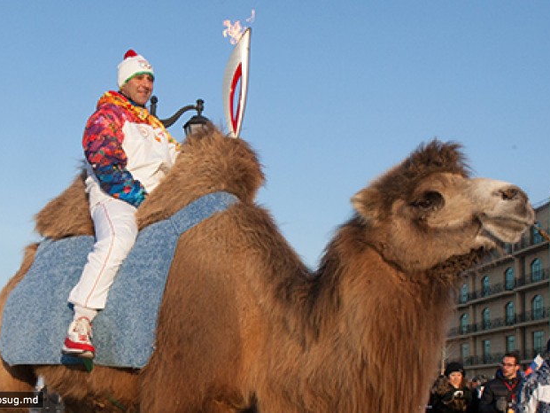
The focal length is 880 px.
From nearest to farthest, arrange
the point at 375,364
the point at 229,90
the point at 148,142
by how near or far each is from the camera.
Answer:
1. the point at 375,364
2. the point at 148,142
3. the point at 229,90

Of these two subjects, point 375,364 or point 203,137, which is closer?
point 375,364

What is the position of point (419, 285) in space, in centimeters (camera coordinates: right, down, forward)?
(84, 46, 510)

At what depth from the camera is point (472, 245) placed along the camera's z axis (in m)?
4.96

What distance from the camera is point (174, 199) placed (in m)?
6.23

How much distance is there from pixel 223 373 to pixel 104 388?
39.0 inches

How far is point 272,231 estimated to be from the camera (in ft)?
19.7

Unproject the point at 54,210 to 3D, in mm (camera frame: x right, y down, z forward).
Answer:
(-1770, 32, 7063)

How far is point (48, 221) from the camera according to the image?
6985mm

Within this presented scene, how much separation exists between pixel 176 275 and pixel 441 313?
1.75 m

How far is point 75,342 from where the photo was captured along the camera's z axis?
5.66 m

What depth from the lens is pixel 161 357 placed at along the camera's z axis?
548cm

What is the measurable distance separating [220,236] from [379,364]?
1.51m

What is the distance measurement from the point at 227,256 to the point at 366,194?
1039 mm

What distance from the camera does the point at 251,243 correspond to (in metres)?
5.82

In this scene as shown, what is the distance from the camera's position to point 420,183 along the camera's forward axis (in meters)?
5.19

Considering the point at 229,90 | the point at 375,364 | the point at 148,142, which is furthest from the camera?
the point at 229,90

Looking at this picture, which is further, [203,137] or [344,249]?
[203,137]

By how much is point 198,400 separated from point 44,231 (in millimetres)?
2388

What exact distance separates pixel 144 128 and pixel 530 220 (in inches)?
122

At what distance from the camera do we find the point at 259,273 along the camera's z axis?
5.67 metres

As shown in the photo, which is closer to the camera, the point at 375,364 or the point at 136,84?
the point at 375,364

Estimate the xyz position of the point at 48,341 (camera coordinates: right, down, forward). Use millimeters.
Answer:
(-1595, 950, 6188)
